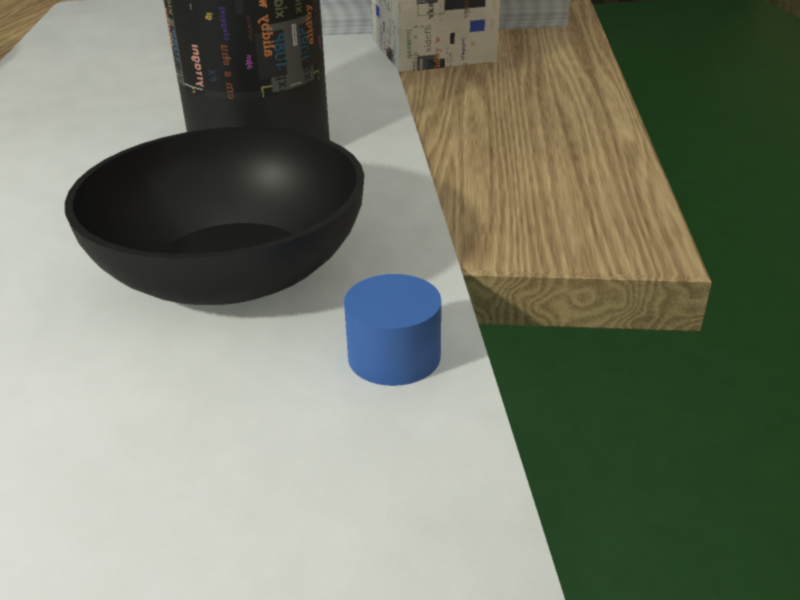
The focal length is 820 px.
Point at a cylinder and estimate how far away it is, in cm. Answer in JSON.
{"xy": [393, 329], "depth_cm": 26.3}
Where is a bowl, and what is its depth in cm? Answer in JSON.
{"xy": [217, 212], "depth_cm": 36.6}
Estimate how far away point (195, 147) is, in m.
0.365
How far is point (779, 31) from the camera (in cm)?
340.3
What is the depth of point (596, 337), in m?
1.670
